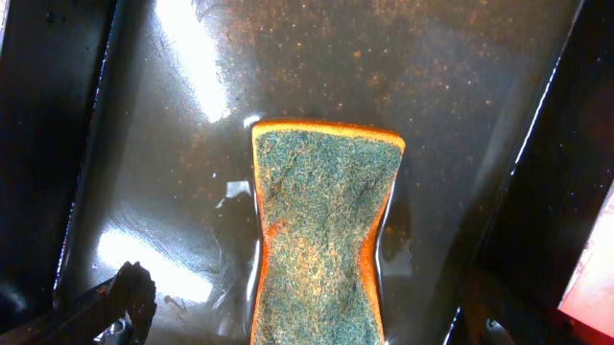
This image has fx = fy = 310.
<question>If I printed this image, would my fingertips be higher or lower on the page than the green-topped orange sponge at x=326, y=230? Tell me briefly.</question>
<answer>The fingertips are lower in the image.</answer>
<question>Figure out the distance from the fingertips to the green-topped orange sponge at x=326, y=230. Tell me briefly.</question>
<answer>It's 2.5 cm.</answer>
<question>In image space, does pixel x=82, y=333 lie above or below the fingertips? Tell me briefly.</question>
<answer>In the frame, pixel x=82, y=333 is below the fingertips.</answer>
